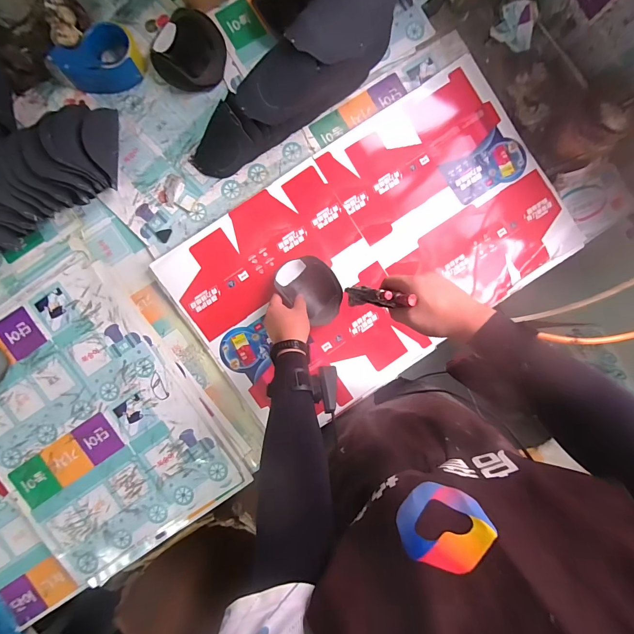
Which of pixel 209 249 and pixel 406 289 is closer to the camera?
pixel 406 289

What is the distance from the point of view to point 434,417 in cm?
50.3

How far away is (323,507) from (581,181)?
0.83 metres

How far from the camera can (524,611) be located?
8.02 inches

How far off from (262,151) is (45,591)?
101.9 cm

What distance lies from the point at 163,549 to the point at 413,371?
82.5 cm

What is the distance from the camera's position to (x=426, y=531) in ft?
0.87

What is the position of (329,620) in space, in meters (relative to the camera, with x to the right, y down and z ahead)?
(0.009, 0.228, 0.251)

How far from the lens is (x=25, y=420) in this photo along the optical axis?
2.217ft

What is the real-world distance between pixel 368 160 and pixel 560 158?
0.43m

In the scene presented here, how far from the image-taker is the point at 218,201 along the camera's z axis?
0.70m

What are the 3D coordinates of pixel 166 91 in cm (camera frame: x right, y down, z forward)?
(-31.8, -47.3, 71.3)

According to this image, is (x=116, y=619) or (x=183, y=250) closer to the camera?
(x=183, y=250)

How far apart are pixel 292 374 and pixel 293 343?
0.191ft

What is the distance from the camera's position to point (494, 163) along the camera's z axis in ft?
2.44

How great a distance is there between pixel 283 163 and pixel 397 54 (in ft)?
1.12

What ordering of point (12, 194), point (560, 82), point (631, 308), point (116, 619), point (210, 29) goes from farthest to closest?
point (631, 308) > point (116, 619) > point (560, 82) > point (210, 29) > point (12, 194)

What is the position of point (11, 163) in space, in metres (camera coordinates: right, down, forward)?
(-0.534, -0.268, 0.586)

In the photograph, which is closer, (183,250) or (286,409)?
(286,409)

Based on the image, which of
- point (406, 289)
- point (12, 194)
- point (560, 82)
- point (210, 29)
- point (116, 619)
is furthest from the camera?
point (116, 619)

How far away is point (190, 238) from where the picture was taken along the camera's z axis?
0.69 metres

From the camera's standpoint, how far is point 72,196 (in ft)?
2.16

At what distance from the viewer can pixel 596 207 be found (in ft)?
2.52
